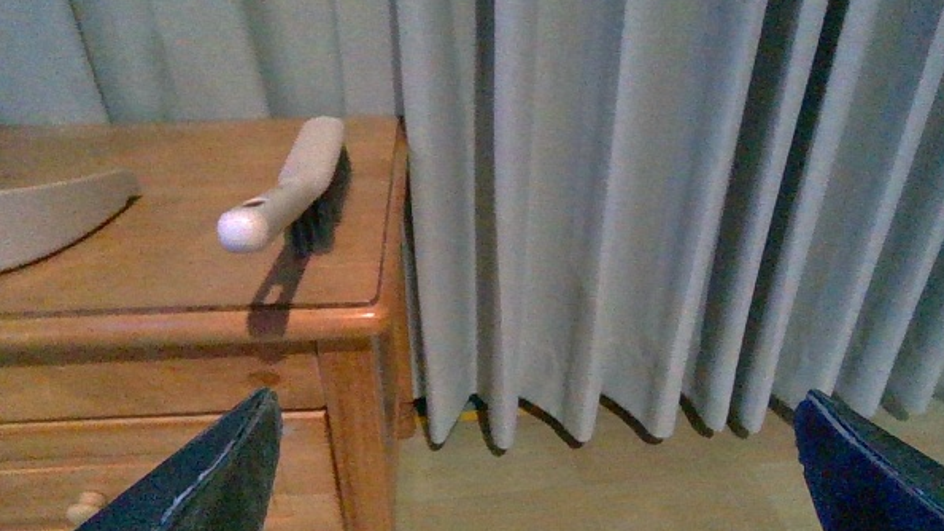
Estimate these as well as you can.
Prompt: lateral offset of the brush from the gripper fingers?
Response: left by 4.8 inches

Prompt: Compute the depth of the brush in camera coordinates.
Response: 15.8 inches

